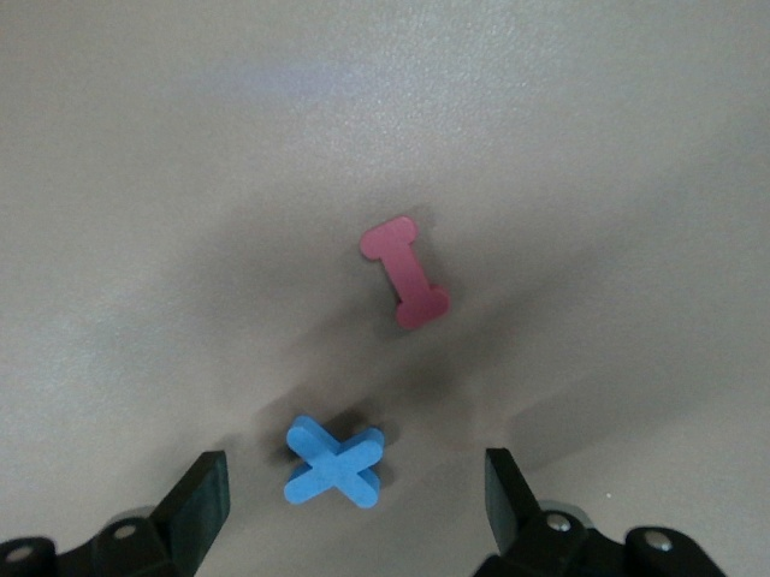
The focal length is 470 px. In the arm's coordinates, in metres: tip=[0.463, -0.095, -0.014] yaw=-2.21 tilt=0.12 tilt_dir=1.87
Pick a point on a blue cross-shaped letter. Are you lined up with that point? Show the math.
Blue cross-shaped letter: pixel (335, 463)
Going straight down, the gripper lands at: (356, 459)
Error right in the image ~ -0.006 m
Error up in the image ~ 0.006 m
Image right, in the arm's axes = (cos(yaw), sin(yaw)) = (cos(-2.21), sin(-2.21)) = (-0.597, -0.803)
Image up, in the arm's axes = (-sin(yaw), cos(yaw)) = (0.803, -0.597)
Move = error right * image right + error up * image up = -0.006 * (-0.597, -0.803) + 0.006 * (0.803, -0.597) = (0.008, 0.001) m
Target = tip + move = (0.463, -0.095) + (0.008, 0.001) = (0.471, -0.094) m
Distance to move = sqrt(0.008**2 + 0.001**2) = 0.008 m
Lined up (within 0.02 m)? 0.008 < 0.02, so yes
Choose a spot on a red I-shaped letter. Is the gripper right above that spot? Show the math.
Red I-shaped letter: pixel (386, 243)
Going straight down, the gripper lands at: (356, 459)
Error right in the image ~ 0.012 m
Error up in the image ~ 0.078 m
Image right, in the arm's axes = (cos(yaw), sin(yaw)) = (cos(-2.21), sin(-2.21)) = (-0.597, -0.803)
Image up, in the arm's axes = (-sin(yaw), cos(yaw)) = (0.803, -0.597)
Move = error right * image right + error up * image up = 0.012 * (-0.597, -0.803) + 0.078 * (0.803, -0.597) = (0.055, -0.056) m
Target = tip + move = (0.463, -0.095) + (0.055, -0.056) = (0.518, -0.151) m
Distance to move = sqrt(0.055**2 + (-0.056)**2) = 0.078 m
Lined up (within 0.02 m)? 0.078 >= 0.02, so no
